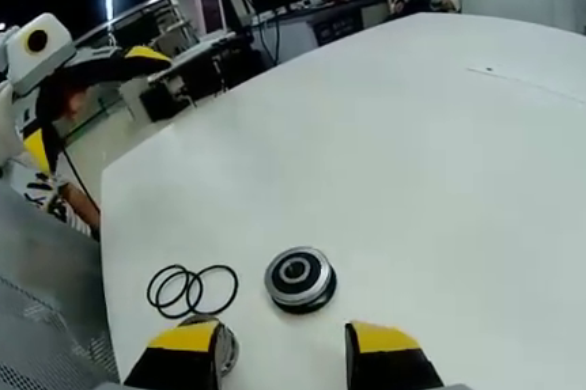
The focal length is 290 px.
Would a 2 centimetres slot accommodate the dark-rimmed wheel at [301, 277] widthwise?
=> nope
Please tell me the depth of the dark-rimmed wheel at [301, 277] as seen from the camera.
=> 16.3 centimetres
